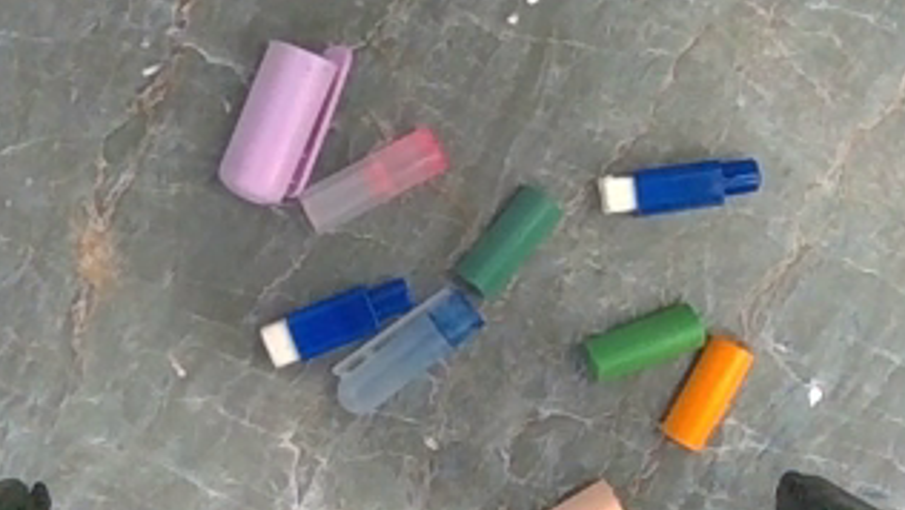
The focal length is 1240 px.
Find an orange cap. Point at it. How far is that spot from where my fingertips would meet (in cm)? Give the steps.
Where the fingertips would meet: at (406, 505), depth ~ 14.9 cm
Orange cap: at (720, 368), depth ~ 33.2 cm
Ahead = object depth - fingertip depth = 33.2 - 14.9 = 18.3 cm
Right of the fingertips ~ 8.2 cm
Down from the fingertips ~ -1.4 cm
Straight-line distance = sqrt(ahead**2 + right**2 + down**2) = sqrt(18.3**2 + 8.2**2 + (-1.4)**2) = 20.1 cm
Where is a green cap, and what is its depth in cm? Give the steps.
Location: (525, 219)
Edges: (469, 288), (546, 196)
Size in pixels = sqrt((546 - 469)**2 + (288 - 196)**2) = 120 px
Physical size ~ 3.1 cm
Depth = focal length * physical size / size in pixels = 1240 * 3.1 / 120 = 32.0 cm
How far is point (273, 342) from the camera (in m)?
0.33
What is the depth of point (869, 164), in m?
0.33
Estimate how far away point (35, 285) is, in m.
0.33
